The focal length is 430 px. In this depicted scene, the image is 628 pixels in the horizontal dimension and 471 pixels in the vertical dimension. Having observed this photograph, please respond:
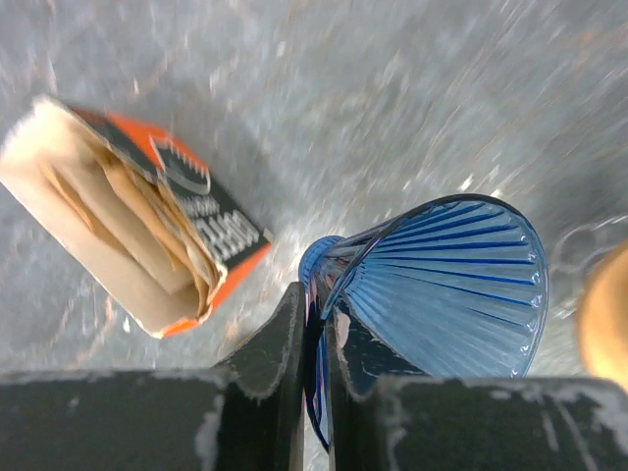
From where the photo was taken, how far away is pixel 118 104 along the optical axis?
35.2cm

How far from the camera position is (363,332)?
0.096 metres

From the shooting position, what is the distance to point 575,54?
0.311 metres

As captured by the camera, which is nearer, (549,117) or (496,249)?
(496,249)

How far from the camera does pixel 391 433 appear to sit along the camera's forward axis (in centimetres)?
3.0

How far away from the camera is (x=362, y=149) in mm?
337

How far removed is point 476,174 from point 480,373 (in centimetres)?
20.6

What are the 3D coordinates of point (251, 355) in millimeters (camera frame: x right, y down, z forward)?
(-12, 23, 83)

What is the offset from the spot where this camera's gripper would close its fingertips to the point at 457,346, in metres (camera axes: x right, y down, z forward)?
(0.057, 0.026, 0.019)

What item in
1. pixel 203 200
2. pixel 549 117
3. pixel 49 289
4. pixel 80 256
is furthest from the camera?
pixel 49 289

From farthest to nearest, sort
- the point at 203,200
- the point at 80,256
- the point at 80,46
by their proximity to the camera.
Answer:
the point at 80,46 > the point at 203,200 > the point at 80,256

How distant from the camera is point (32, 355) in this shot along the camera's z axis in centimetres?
39.6

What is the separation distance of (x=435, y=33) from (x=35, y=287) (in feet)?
1.320

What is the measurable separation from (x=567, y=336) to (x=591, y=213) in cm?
10.2

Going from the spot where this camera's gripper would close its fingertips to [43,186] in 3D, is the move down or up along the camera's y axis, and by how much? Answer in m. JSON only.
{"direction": "up", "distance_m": 0.047}

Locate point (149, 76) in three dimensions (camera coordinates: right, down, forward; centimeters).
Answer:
(-13.3, -13.0, 34.6)

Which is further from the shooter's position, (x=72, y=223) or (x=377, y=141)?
(x=377, y=141)

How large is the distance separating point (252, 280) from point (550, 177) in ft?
0.832

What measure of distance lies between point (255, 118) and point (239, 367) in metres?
0.293

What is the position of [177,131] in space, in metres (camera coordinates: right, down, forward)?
(-0.112, -0.085, 0.350)

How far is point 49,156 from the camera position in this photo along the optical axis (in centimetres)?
25.5

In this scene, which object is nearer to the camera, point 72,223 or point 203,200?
point 72,223

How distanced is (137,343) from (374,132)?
277mm

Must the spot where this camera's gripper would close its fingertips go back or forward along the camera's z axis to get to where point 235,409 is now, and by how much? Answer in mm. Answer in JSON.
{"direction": "back", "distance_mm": 116}

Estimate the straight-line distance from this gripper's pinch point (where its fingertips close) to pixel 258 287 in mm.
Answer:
221

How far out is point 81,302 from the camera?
1.255ft

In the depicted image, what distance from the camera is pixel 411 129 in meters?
0.331
